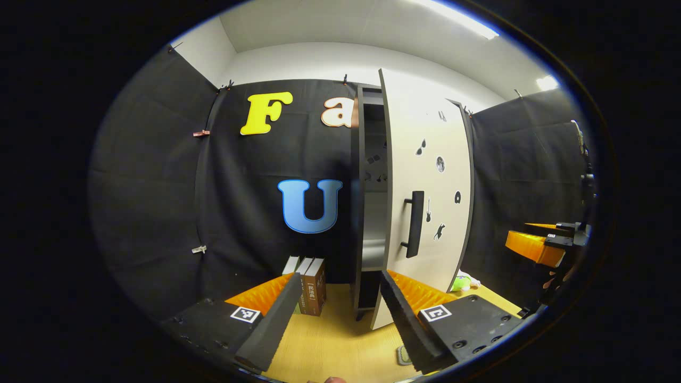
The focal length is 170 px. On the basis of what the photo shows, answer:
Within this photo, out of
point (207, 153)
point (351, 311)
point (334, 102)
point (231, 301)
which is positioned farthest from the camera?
point (334, 102)

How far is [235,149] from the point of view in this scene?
31.04 inches

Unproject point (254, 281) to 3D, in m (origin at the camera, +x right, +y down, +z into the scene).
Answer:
(-0.525, 0.620, 0.830)

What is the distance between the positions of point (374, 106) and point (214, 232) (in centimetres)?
102.7

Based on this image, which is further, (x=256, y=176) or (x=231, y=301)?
(x=256, y=176)

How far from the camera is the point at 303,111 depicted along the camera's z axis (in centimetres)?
84.4

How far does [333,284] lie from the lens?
0.852 metres

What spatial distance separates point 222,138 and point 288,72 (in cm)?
64.8

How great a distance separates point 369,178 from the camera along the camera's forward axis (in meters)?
0.773

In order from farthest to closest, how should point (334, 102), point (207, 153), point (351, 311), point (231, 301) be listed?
point (334, 102) → point (207, 153) → point (351, 311) → point (231, 301)

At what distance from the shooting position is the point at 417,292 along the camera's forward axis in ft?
0.312

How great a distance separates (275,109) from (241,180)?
0.495 meters

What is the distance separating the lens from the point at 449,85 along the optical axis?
937 mm

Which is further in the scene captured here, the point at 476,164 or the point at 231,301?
the point at 476,164

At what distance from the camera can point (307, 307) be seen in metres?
0.540

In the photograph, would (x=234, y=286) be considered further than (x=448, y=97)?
No

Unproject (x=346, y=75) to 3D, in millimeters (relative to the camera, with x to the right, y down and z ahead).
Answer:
(48, -871, 855)

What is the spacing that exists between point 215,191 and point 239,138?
0.366 m

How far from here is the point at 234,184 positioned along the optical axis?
2.564 feet

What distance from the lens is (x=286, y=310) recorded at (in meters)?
0.093

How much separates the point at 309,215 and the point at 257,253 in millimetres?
402

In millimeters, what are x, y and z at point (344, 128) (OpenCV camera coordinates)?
(29, -408, 873)

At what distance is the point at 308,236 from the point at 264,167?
1.568 ft
